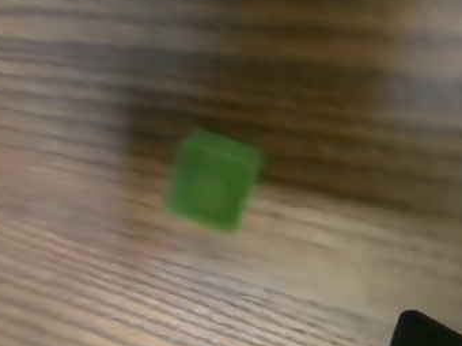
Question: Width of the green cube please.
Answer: around 2.6 centimeters

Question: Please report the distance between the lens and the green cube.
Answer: around 14.4 centimeters

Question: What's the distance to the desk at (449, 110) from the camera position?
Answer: around 14.5 centimeters

